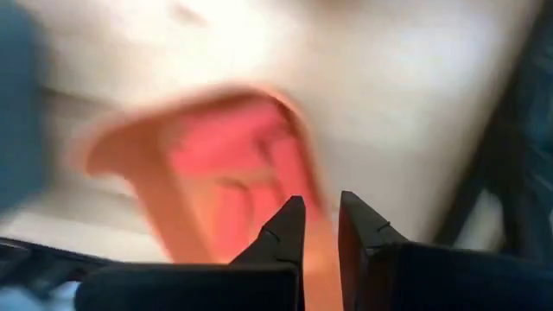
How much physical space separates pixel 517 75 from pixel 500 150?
53mm

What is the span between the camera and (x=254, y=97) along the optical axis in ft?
0.714

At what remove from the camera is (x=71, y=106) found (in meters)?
0.243

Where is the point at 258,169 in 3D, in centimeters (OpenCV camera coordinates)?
(-1.6, 1.1, 24.2)

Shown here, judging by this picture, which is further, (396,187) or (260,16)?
(396,187)

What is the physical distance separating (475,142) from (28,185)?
38.2cm

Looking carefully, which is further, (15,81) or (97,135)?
(97,135)

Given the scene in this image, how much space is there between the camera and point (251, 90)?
21.6cm

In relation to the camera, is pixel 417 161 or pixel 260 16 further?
pixel 417 161

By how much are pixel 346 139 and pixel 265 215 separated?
10.2 centimetres

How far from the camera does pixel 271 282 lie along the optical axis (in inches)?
1.53

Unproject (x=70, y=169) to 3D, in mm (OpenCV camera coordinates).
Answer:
(-202, 12, 271)

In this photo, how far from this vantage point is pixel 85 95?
23.7 cm

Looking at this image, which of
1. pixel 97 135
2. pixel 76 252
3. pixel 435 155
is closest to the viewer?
pixel 435 155

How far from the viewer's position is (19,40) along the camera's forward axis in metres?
0.212

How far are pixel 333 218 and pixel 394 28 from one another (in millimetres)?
159

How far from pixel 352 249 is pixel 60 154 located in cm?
29.8

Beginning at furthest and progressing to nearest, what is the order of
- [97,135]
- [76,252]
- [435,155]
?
[76,252] > [97,135] > [435,155]

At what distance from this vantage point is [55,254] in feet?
1.056

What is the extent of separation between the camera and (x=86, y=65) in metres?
0.226

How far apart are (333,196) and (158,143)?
6.32 inches

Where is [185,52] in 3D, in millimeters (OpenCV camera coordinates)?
(-70, -80, 211)

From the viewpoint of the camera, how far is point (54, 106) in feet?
0.805
